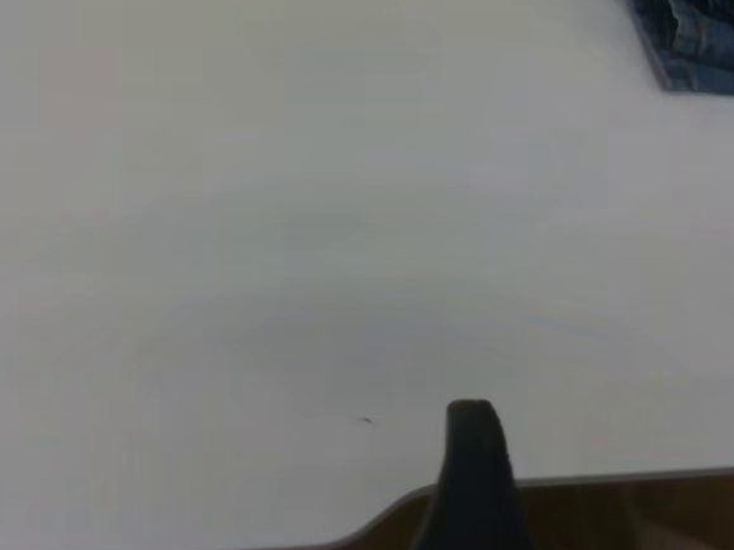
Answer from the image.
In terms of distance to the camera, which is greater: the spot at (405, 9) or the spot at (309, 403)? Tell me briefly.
The spot at (405, 9) is further away.

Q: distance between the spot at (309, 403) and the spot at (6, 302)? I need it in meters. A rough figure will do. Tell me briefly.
I'd say 0.18 m.

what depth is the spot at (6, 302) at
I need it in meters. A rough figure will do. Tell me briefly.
Approximately 0.43 m.

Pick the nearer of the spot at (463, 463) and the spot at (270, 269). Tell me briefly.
The spot at (463, 463), it seems.

